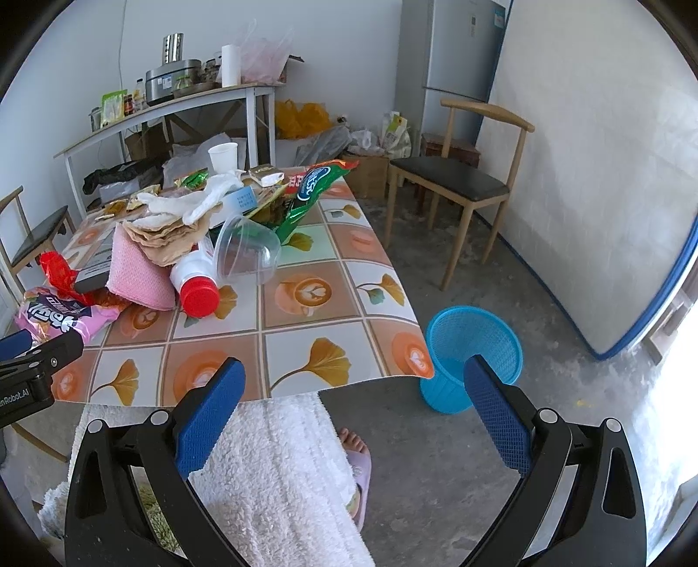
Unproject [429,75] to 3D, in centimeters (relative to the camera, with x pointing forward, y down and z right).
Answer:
(123.8, -131.2, 44.9)

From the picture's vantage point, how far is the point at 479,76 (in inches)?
48.40

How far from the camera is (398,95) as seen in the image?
171.2cm

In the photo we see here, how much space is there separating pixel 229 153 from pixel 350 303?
471 millimetres

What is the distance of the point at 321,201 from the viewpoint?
0.46m

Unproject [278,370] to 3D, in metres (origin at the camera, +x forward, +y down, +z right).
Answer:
(0.204, 0.068, -0.064)

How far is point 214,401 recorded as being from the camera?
0.259 feet

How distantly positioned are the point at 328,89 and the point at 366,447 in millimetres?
2242

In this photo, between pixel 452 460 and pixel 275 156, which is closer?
pixel 452 460

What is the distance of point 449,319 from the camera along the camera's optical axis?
645mm

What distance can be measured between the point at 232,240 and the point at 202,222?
0.186ft

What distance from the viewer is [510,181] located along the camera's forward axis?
875mm

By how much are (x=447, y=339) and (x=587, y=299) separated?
2.429ft

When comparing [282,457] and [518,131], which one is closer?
[282,457]

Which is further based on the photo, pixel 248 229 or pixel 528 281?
pixel 528 281

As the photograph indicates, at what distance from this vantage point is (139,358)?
7.41 inches

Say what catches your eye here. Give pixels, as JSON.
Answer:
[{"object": "blue basket", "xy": [473, 349]}]

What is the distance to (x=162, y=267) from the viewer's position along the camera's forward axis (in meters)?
0.23
